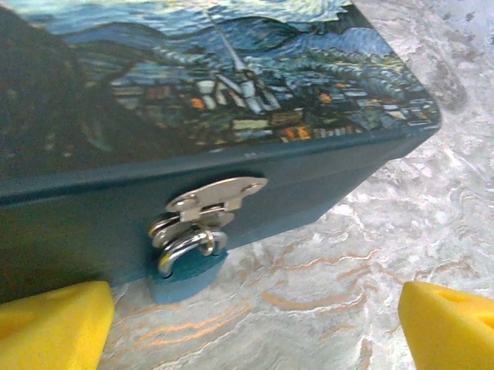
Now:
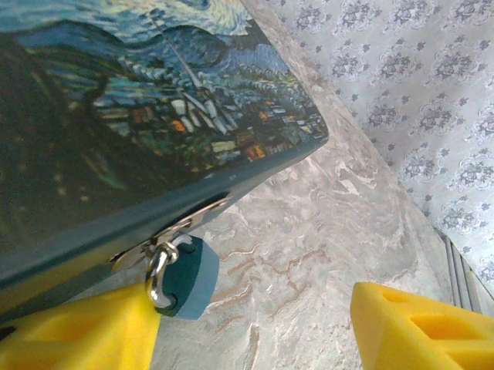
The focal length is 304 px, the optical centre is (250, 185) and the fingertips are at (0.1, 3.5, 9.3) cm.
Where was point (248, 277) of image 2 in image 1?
[362, 285]
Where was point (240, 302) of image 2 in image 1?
[350, 311]
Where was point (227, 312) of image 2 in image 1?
[334, 319]
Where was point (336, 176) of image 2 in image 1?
[492, 171]
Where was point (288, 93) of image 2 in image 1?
[380, 76]
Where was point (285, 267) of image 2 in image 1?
[411, 278]
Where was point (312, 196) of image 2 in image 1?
[454, 196]
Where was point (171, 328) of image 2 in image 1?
[273, 326]
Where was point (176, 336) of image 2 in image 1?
[278, 335]
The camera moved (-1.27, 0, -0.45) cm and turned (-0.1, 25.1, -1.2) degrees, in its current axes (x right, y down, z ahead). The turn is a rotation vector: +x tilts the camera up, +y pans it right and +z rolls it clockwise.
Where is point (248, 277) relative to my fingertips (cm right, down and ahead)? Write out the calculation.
Same point in image 1: (362, 285)
Lens distortion: small
Corrected for the turn = (362, 285) rotated by (0.1, -25.1, 1.2) degrees = (222, 280)
Shift in x = 222 - 248 = -26 px
Pixels from centre = 222 - 250 = -28 px
Depth = (focal length × move right - pixels from centre × move ahead) / shift = (304 × (-1.27) - (-28) × (-0.45)) / (-26) = (-386.08 - 12.6) / (-26) = -398.68 / (-26) = 15.3 cm
Right of the camera = (x - centre x) × depth / focal length = (248 - 250) × 15.3 / 304 = -0.1 cm
Down from the camera = (y - centre y) × depth / focal length = (277 - 185) × 15.3 / 304 = 4.6 cm
From the fingertips = (right, down, depth) - fingertips = (-0.1, 4.6, 15.3) - (0.1, 3.5, 9.3) = (-0.2, 1.1, 6.0) cm
Between the fingers? no
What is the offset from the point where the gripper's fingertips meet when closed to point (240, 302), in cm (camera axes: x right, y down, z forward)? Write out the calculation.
Same point in image 1: (350, 311)
Lens distortion: small
Corrected for the turn = (350, 311) rotated by (0.1, -25.1, 1.2) degrees = (211, 306)
Shift in x = 211 - 240 = -29 px
Pixels from centre = 211 - 250 = -39 px
Depth = (focal length × move right - pixels from centre × move ahead) / shift = (304 × (-1.27) - (-39) × (-0.45)) / (-29) = (-386.08 - 17.55) / (-29) = -403.63 / (-29) = 13.9 cm
Right of the camera = (x - centre x) × depth / focal length = (240 - 250) × 13.9 / 304 = -0.5 cm
Down from the camera = (y - centre y) × depth / focal length = (302 - 185) × 13.9 / 304 = 5.3 cm
From the fingertips = (right, down, depth) - fingertips = (-0.5, 5.3, 13.9) - (0.1, 3.5, 9.3) = (-0.6, 1.8, 4.6) cm
Between the fingers? no
